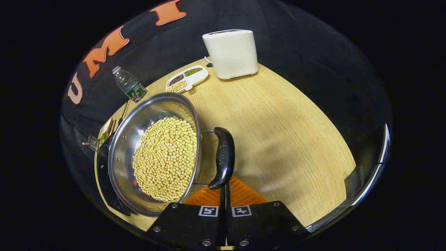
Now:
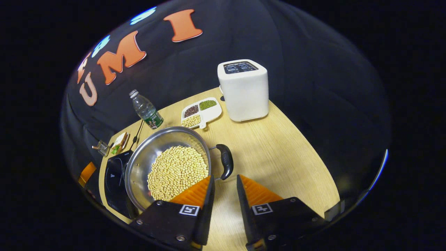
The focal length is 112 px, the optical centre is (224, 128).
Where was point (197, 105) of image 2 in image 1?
[182, 74]
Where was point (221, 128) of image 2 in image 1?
[209, 88]
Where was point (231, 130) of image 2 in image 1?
[220, 88]
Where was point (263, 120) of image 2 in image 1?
[254, 77]
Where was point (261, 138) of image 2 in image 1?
[254, 92]
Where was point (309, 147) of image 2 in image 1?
[307, 100]
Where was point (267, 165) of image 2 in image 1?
[266, 116]
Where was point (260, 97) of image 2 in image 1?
[248, 54]
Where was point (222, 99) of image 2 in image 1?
[208, 65]
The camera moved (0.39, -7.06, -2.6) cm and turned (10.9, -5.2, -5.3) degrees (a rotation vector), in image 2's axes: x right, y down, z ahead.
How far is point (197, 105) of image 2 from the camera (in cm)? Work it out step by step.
In image 1: (182, 74)
Lens distortion: too large to triangulate
Estimated depth: about 46.8 cm
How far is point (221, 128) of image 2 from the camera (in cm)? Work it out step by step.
In image 1: (209, 88)
Lens distortion: too large to triangulate
Estimated depth: about 34.3 cm
